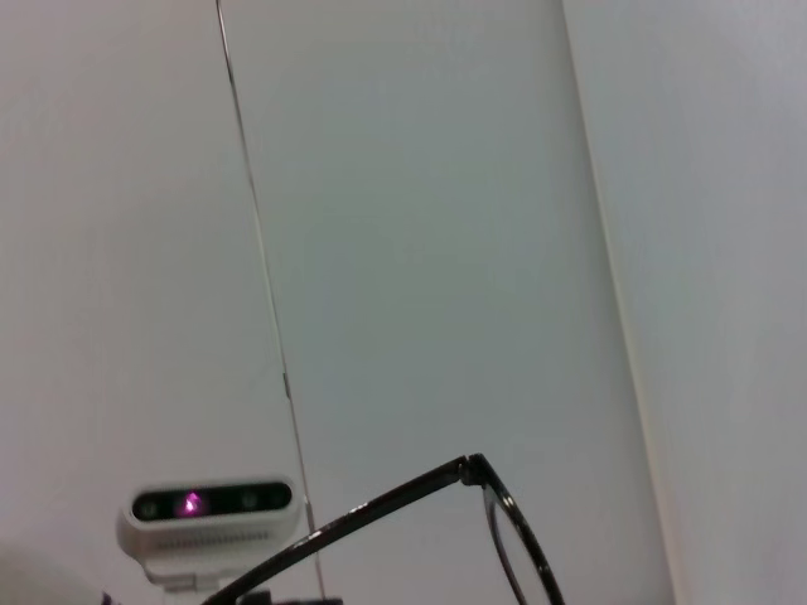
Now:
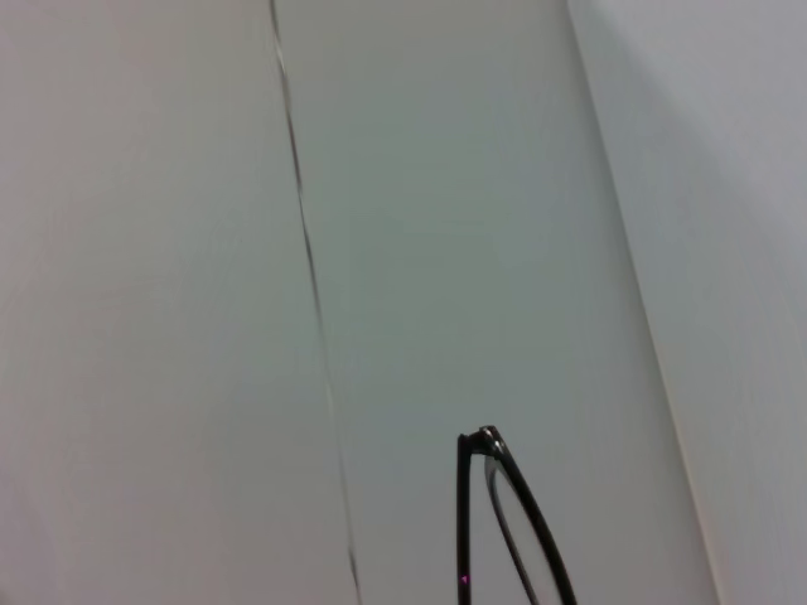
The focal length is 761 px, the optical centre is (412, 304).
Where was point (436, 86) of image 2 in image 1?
out of view
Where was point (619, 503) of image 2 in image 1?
[547, 321]
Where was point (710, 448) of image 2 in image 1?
[638, 265]
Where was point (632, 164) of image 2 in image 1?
out of view
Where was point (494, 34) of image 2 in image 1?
out of view
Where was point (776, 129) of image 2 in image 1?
out of view
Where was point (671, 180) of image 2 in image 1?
out of view
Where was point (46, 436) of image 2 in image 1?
out of view
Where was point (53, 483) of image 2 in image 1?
out of view
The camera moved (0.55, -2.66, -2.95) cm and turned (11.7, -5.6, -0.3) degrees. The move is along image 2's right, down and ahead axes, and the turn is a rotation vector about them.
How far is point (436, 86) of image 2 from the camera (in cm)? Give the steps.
Same point in image 1: out of view, so can't triangulate
Estimated depth ≈ 85.5 cm
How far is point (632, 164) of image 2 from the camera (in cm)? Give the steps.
Same point in image 1: out of view, so can't triangulate
Estimated depth ≈ 83.8 cm
